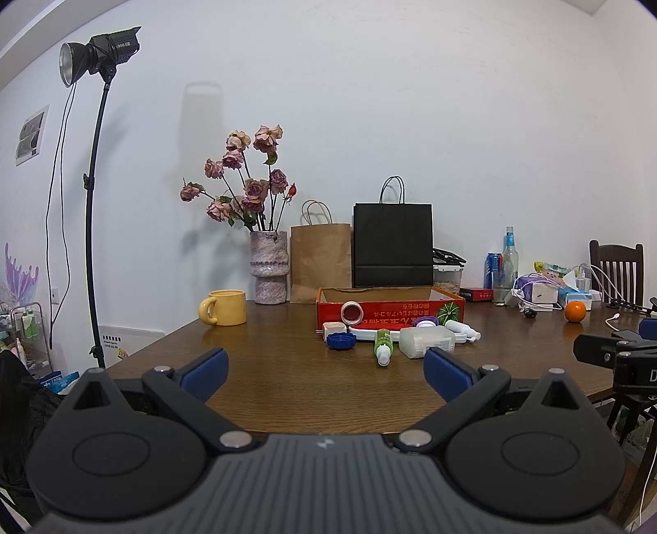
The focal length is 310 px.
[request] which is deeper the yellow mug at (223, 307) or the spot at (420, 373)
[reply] yellow mug at (223, 307)
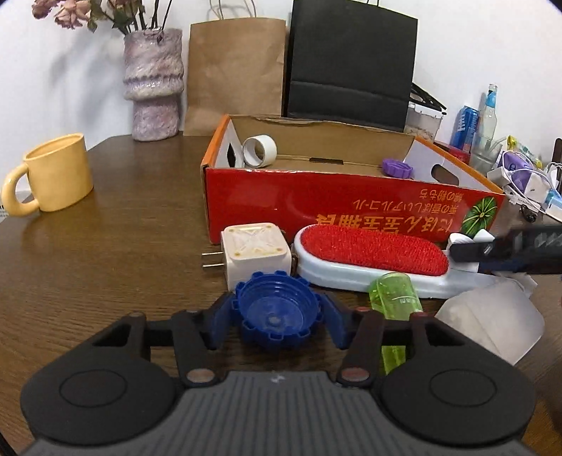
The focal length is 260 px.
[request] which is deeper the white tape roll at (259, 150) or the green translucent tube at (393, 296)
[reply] white tape roll
